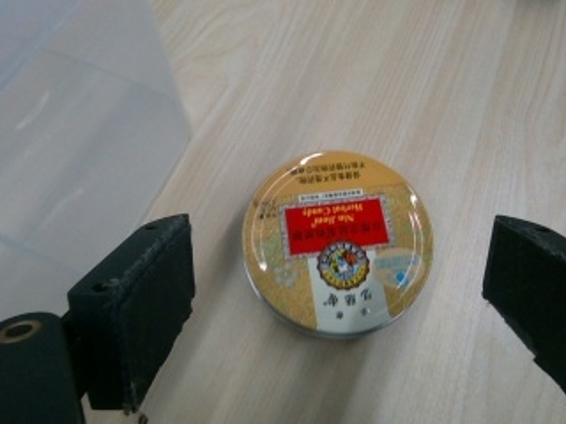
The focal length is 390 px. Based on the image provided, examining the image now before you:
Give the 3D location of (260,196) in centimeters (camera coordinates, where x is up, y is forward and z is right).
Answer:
(0.6, 14.5, -0.8)

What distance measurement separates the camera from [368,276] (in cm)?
13.3

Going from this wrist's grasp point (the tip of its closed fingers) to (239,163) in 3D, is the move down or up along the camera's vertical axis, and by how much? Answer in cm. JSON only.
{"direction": "up", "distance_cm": 3.0}

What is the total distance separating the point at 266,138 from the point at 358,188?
0.058 meters

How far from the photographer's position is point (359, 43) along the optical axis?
20.6cm

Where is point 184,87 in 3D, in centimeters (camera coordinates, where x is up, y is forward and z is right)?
(6.3, 19.6, -4.9)

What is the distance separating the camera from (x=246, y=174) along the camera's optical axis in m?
0.177

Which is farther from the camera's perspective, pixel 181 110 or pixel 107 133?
pixel 181 110

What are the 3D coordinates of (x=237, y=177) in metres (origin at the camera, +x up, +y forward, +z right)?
(0.016, 0.176, -0.020)

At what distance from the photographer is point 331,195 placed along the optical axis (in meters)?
0.145

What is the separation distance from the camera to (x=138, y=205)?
16.3cm

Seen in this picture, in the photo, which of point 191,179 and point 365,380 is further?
point 191,179

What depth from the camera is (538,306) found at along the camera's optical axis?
0.076m

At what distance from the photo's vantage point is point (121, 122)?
134 millimetres

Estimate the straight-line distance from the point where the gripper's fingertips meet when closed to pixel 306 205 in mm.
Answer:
33

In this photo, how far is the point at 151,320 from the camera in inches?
2.95

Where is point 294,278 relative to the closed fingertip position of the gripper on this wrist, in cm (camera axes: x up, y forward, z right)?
(-1.5, 2.1, -1.2)

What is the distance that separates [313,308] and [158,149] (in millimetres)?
91

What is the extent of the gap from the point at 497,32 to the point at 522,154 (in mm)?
79

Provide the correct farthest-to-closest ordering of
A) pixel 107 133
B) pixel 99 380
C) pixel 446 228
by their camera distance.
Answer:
pixel 446 228 > pixel 107 133 > pixel 99 380

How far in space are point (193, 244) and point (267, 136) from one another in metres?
0.061

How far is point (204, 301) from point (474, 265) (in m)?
0.113

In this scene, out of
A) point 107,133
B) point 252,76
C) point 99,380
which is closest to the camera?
point 99,380

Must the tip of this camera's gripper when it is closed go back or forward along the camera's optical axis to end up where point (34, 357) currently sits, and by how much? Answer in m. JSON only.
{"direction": "back", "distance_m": 0.055}

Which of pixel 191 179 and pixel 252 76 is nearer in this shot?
pixel 191 179

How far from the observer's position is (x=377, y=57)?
20.2 centimetres

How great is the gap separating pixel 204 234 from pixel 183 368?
0.053 meters
